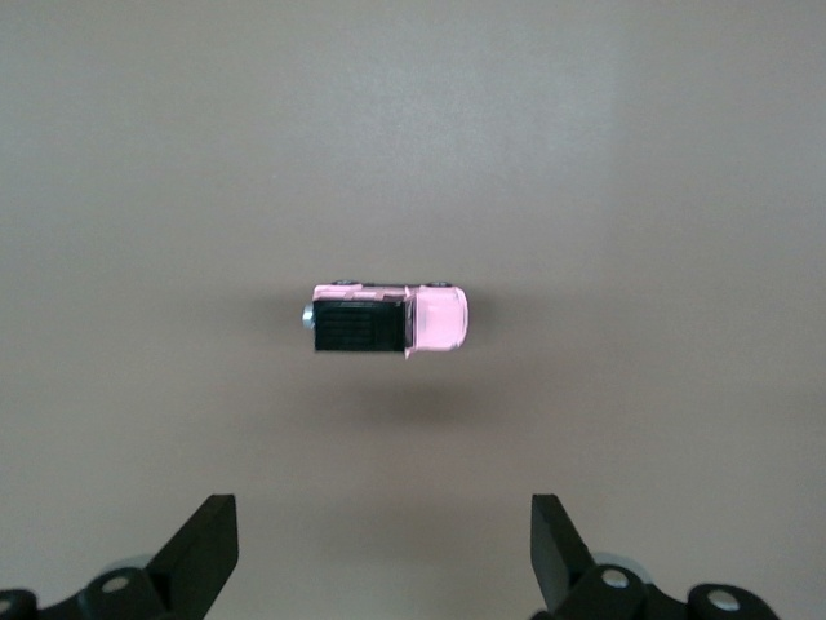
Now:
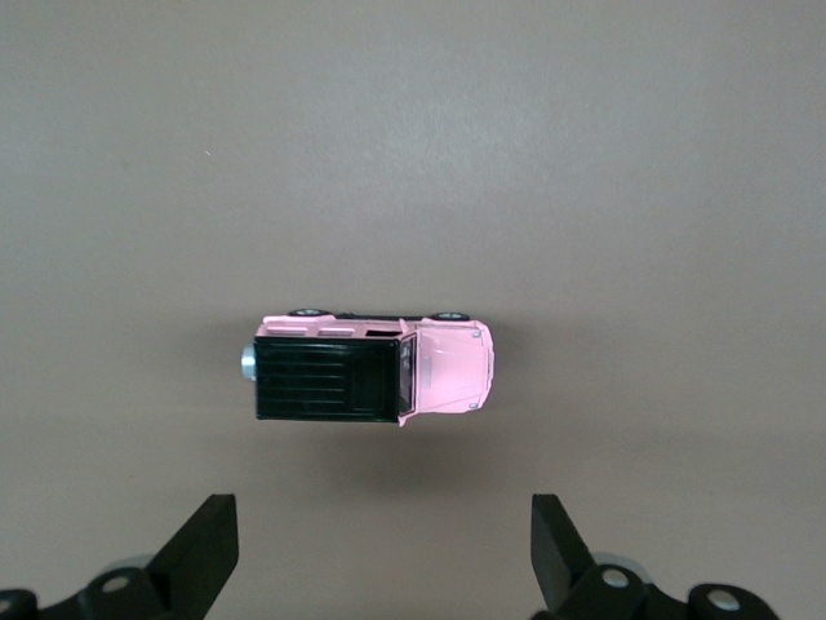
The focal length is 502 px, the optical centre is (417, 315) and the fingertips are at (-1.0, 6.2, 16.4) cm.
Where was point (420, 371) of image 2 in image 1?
[418, 321]
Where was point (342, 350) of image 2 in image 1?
[369, 308]
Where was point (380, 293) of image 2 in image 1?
[391, 269]
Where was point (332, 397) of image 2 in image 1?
[363, 337]
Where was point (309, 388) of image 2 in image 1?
[348, 331]
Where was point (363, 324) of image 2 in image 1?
[381, 290]
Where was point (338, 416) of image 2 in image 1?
[367, 349]
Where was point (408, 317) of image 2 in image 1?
[411, 285]
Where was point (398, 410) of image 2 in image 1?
[404, 345]
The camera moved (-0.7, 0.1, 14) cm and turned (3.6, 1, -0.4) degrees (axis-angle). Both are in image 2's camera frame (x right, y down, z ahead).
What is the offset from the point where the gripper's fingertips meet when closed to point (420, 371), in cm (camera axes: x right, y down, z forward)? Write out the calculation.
Match in image 1: (418, 321)
Lens distortion: small
Corrected for the turn = (418, 321) rotated by (-3.6, -1, 0.4) degrees = (409, 353)
Parallax in y = 353 - 371 = -18 px
Pixels from centre = 353 - 315 = 38 px
Depth = (focal length × move down - pixels from centre × move ahead) / parallax = (502 × 0.1 - 38 × 14) / (-18) = (50.2 - 532) / (-18) = -481.8 / (-18) = 26.8 cm
Right of the camera = (x - centre x) × depth / focal length = (420 - 417) × 26.8 / 502 = 0.2 cm
Down from the camera = (y - centre y) × depth / focal length = (371 - 315) × 26.8 / 502 = 3.0 cm
Offset = (right, down, depth) - fingertips = (0.2, 3.0, 26.8) - (-1.0, 6.2, 16.4) = (1.2, -3.2, 10.4) cm
Is that point where the fingertips would close? no
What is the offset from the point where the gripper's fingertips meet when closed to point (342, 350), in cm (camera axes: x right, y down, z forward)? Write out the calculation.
Match in image 1: (369, 308)
Lens distortion: small
Corrected for the turn = (369, 308) rotated by (-3.6, -1, 0.4) degrees = (360, 339)
Parallax in x = 360 - 342 = 18 px
Pixels from centre = 360 - 417 = -57 px
Depth = (focal length × move right - pixels from centre × move ahead) / parallax = (502 × (-0.7) - (-57) × 14) / 18 = (-351.4 - (-798)) / 18 = 446.6 / 18 = 24.8 cm
Right of the camera = (x - centre x) × depth / focal length = (342 - 417) × 24.8 / 502 = -3.7 cm
Down from the camera = (y - centre y) × depth / focal length = (350 - 315) × 24.8 / 502 = 1.7 cm
Offset = (right, down, depth) - fingertips = (-3.7, 1.7, 24.8) - (-1.0, 6.2, 16.4) = (-2.7, -4.5, 8.4) cm
Is that point where the fingertips would close? no
